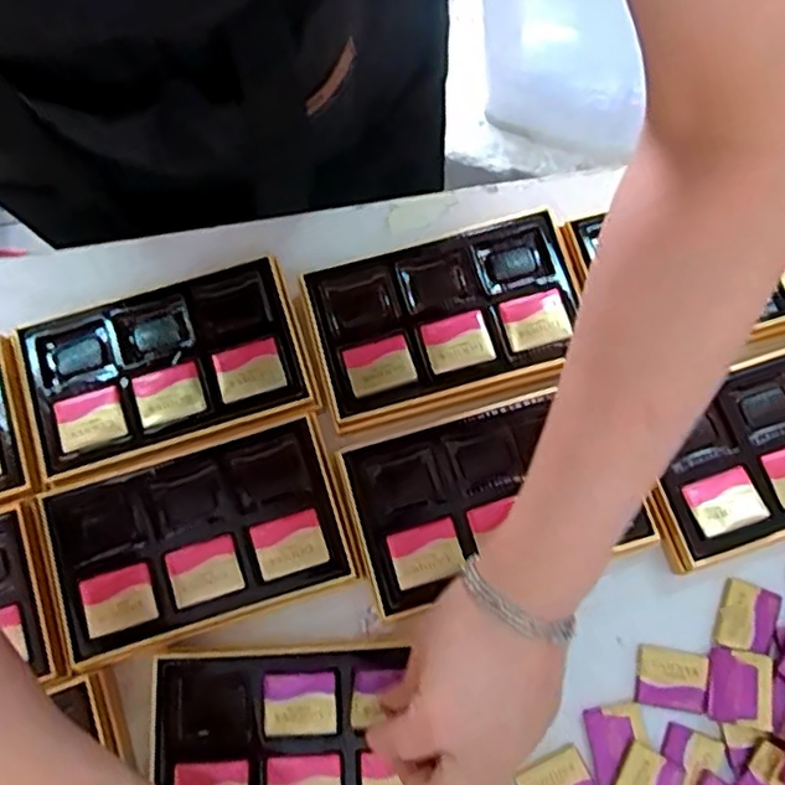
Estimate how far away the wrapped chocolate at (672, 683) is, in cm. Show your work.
Edge pixels: (635, 680), (707, 680)
Physical size ~ 4.1 cm
Apparent size = 707 - 635 = 72 px
Focal length ~ 750 px
Distance from the camera = focal length * physical size / apparent size = 750 * 4.1 / 72 = 42.7 cm
